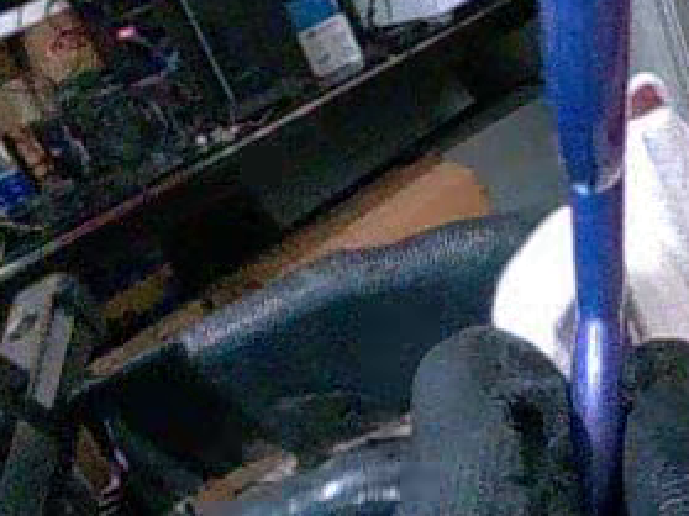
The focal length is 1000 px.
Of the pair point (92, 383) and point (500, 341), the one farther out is point (92, 383).
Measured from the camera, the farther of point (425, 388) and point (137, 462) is point (137, 462).
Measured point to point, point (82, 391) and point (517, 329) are 0.094 meters apart.
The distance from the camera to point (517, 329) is 0.097 meters.
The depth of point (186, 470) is 0.175 meters.
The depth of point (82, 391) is 0.169 meters.
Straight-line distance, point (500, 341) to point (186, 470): 0.102 meters.
